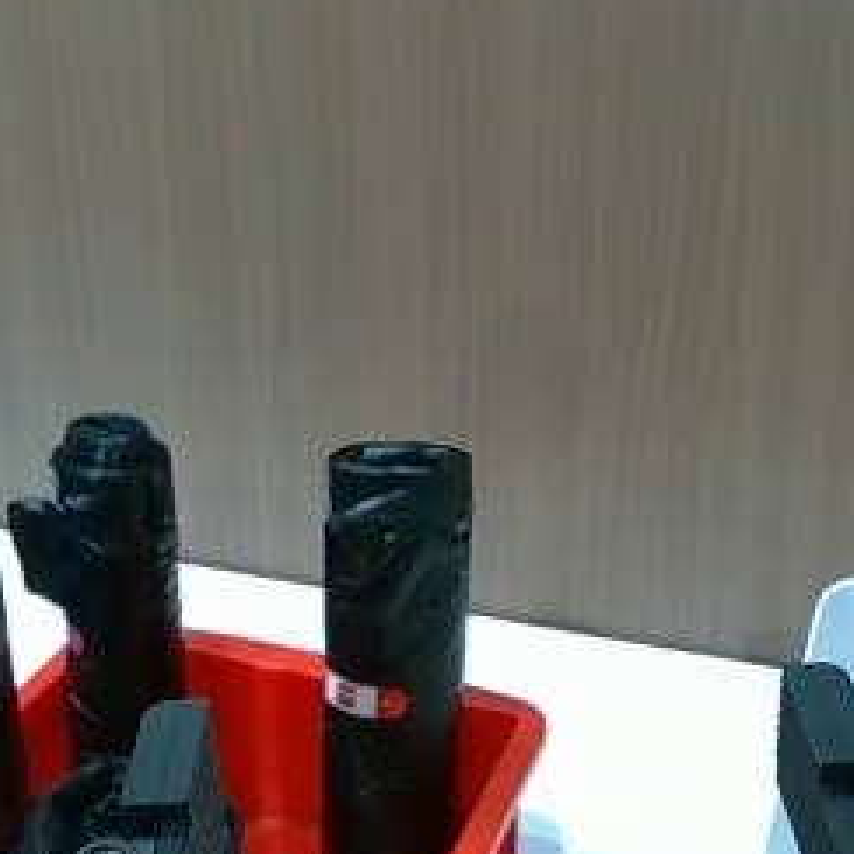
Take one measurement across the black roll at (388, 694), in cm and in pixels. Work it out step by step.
Actual size: about 4.2 cm
Endpoints: (327, 694), (460, 694)
Apparent size = 460 - 327 = 133 px
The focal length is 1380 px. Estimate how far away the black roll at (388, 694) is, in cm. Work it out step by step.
Depth = focal length * actual size / apparent size = 1380 * 4.2 / 133 = 43.6 cm
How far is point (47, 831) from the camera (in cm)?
21.7
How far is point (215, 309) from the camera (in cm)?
64.6
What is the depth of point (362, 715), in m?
0.426
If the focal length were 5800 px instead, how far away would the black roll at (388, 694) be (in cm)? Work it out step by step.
Depth = focal length * actual size / apparent size = 5800 * 4.2 / 133 = 183.2 cm
